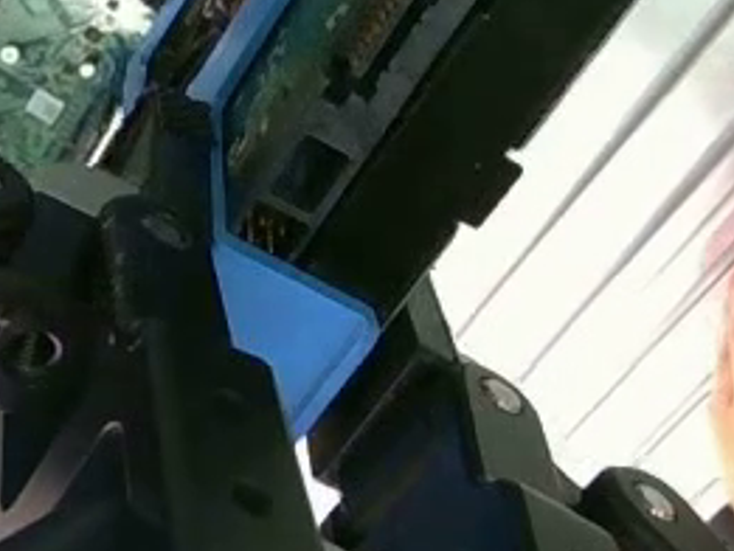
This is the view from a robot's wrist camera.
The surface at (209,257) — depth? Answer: 11.1 centimetres
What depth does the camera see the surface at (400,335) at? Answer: 13.5 centimetres
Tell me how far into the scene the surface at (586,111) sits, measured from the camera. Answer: 49.0 centimetres
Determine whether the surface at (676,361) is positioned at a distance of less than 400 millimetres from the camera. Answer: no
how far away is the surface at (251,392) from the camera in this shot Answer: 9.1 centimetres
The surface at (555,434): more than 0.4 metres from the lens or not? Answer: yes
